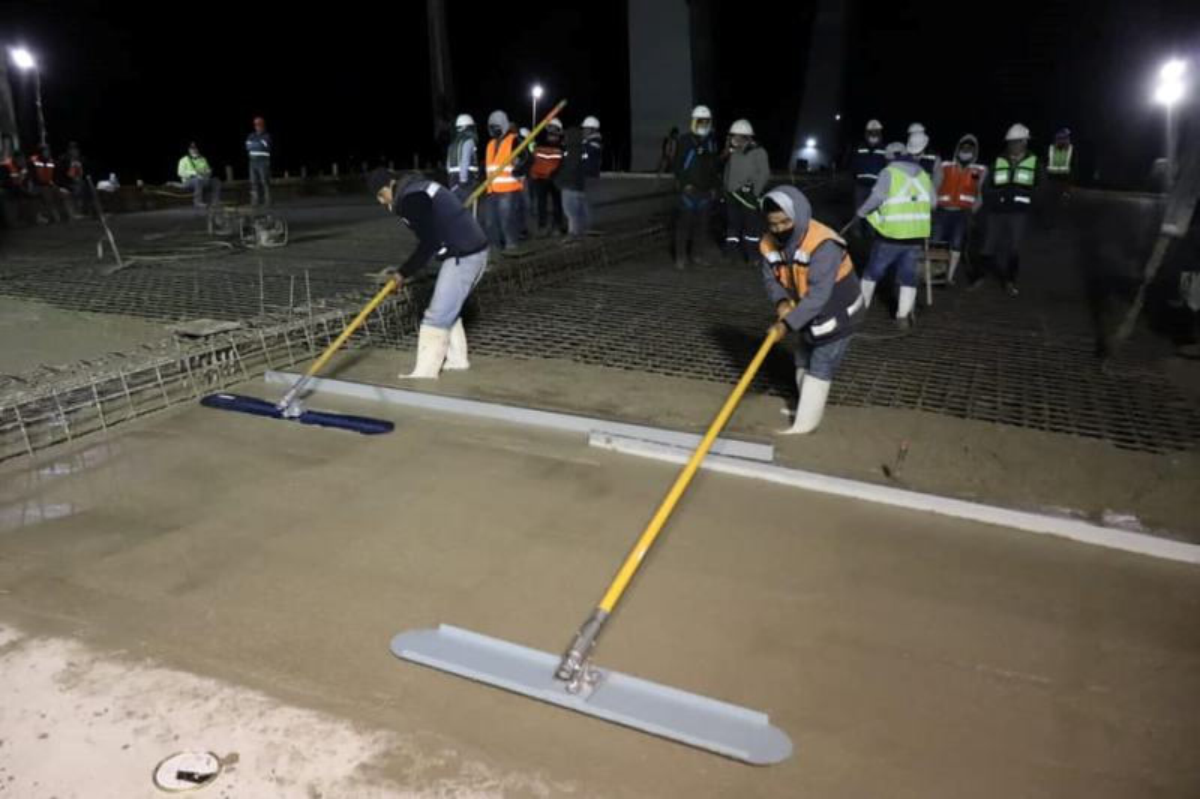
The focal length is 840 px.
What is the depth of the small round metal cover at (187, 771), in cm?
210.7
